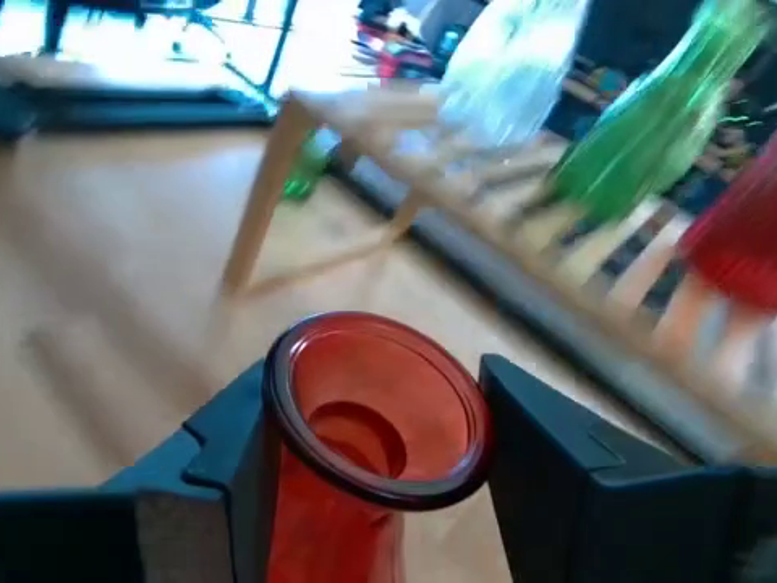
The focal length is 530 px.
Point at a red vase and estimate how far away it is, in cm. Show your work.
Location: (377, 426)
Edge pixels: (277, 447), (488, 447)
Size in the image = 488 - 277 = 211 px
True size ~ 3.6 cm
Depth = focal length * true size / size in the image = 530 * 3.6 / 211 = 9.0 cm
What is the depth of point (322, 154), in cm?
56.6
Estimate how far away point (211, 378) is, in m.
0.34
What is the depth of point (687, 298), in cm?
27.7
